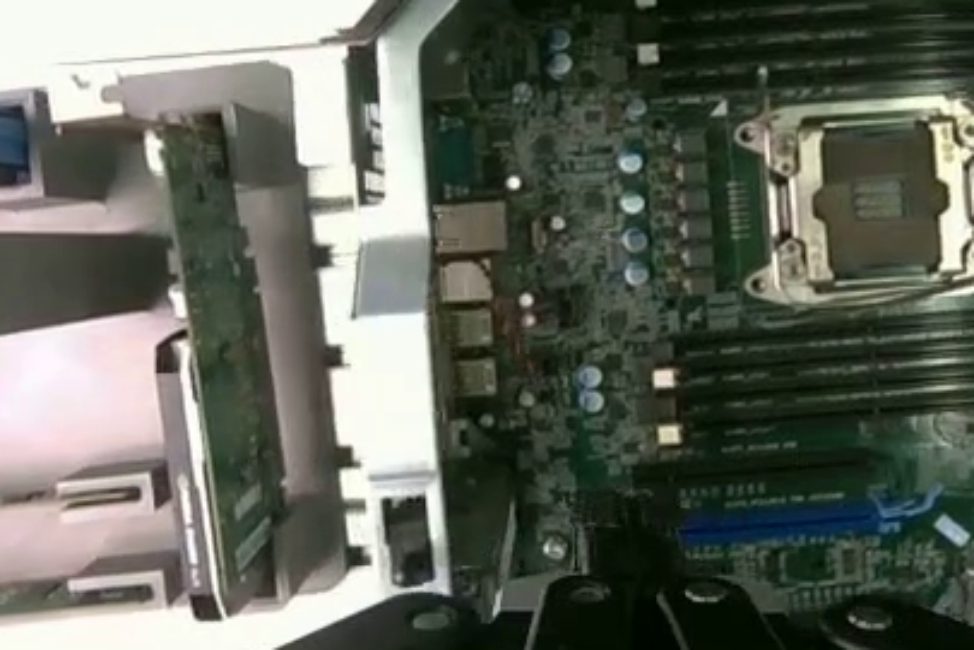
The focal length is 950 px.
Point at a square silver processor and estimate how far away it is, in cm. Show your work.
Pixel: (874, 181)
Endpoints: (868, 99), (882, 301)
Apparent size = √((882 − 868)² + (301 − 99)²) = 202 px
Real size ≈ 7.5 cm
Distance = focal length × real size / apparent size = 950 × 7.5 / 202 = 35.3 cm
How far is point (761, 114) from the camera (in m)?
0.353
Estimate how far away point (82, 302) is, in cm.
31.2
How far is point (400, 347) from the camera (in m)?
0.203
